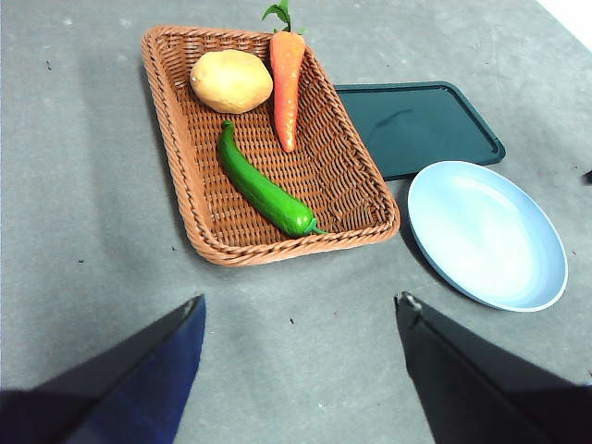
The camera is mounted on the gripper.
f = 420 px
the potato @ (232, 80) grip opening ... 85 mm
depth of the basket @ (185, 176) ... 343 mm
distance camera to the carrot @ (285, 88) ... 457 mm
